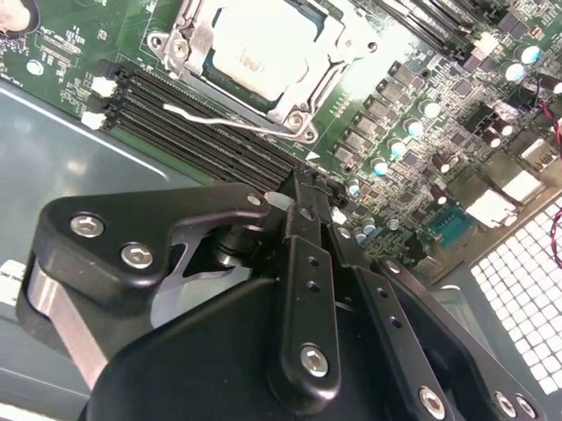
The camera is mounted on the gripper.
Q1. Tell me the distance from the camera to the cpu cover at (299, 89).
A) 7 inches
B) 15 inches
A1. A)

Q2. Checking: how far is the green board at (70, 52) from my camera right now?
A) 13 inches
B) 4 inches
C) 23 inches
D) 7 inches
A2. D)

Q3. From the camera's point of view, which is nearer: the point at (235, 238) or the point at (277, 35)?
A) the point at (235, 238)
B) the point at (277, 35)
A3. A)

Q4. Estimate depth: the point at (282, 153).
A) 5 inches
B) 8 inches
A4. B)

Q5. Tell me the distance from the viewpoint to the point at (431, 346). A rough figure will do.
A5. 4 inches

